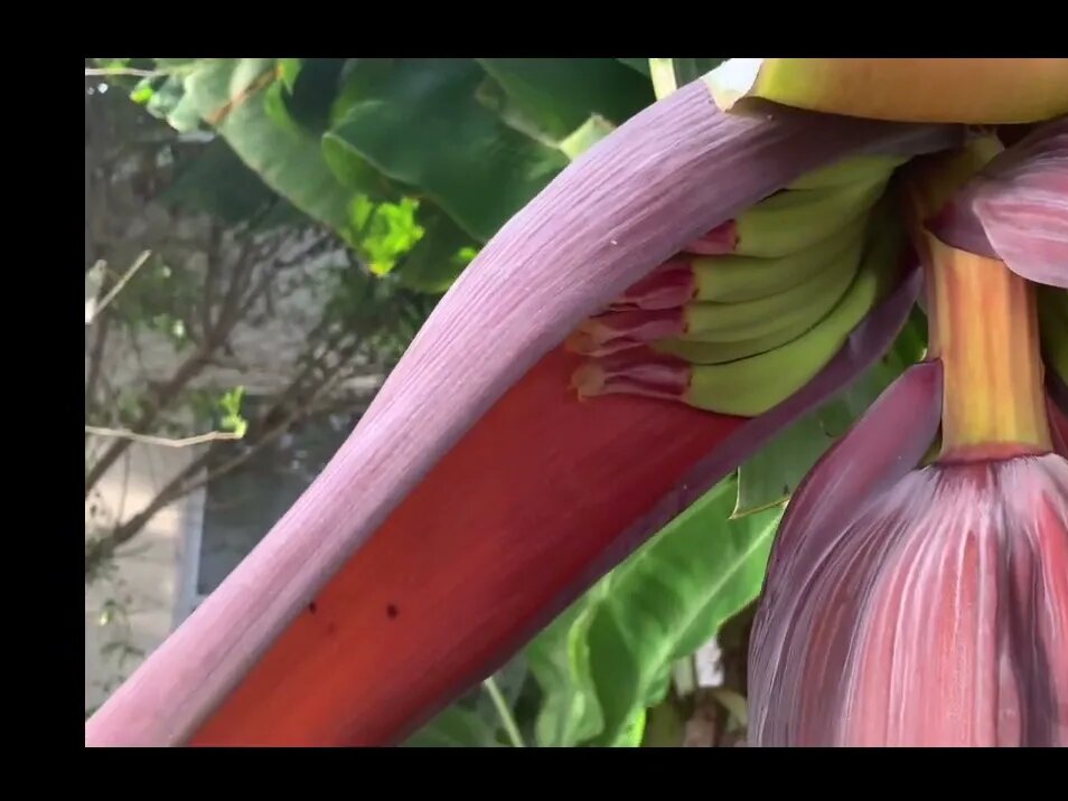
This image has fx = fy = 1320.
What is the direct line distance between the red bract located at 495,458 and the banana bunch located at 753,299? No need to be exact. Don't use digits.
nine centimetres
Find the distance between the red bract located at 495,458 and the camera. No need to be exact. Don't use digits.
thirty-five centimetres
Say how far the surface at 650,314 is from the orange stem segment located at 989,357. No need to be exact. Don't use digits.
ten centimetres
